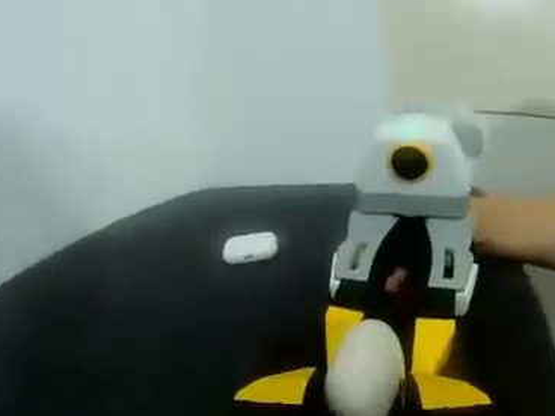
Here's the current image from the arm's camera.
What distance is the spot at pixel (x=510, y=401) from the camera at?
approximately 100 mm
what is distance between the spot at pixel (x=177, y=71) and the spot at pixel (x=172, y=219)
approximately 398 mm
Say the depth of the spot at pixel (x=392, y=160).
approximately 183 mm
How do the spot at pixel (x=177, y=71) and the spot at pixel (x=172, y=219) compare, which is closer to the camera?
the spot at pixel (x=172, y=219)
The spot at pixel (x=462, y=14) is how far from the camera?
approximately 462 mm
